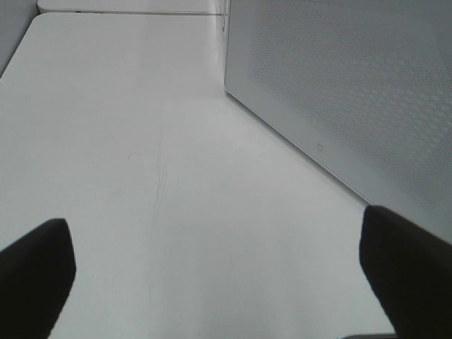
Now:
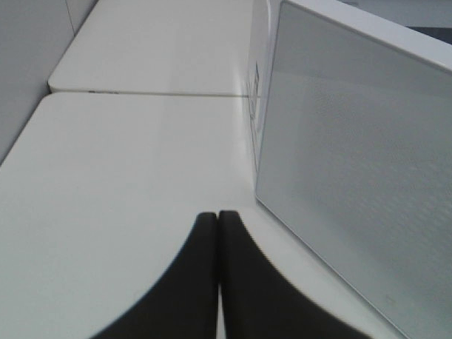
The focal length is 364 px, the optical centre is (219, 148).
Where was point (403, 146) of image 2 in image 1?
[324, 17]
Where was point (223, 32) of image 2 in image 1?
out of view
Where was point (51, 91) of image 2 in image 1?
[40, 12]
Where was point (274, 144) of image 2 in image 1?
[237, 38]
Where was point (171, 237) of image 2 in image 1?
[156, 121]
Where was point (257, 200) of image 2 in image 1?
[227, 92]
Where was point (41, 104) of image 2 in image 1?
[32, 23]
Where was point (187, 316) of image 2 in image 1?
on the gripper
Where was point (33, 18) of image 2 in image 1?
out of view
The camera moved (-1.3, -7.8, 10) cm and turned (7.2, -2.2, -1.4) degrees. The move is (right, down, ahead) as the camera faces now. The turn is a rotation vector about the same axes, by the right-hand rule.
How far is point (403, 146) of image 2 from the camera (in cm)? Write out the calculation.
Same point in image 1: (324, 17)
Lens distortion: small
With the camera's turn undone = (324, 17) rotated by (-7.2, 2.2, 1.4) degrees = (338, 68)
Parallax in y = 68 - 146 = -78 px
Pixels from centre = 68 - 148 = -80 px
Depth = (focal length * move down - pixels from centre * move ahead) / parallax = (364 * (-7.8) - (-80) * 10) / (-78) = (-2839.2 - (-800)) / (-78) = -2039.2 / (-78) = 26.1 cm
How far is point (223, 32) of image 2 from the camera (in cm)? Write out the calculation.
Same point in image 1: out of view, so can't triangulate
Depth ~ 80.6 cm
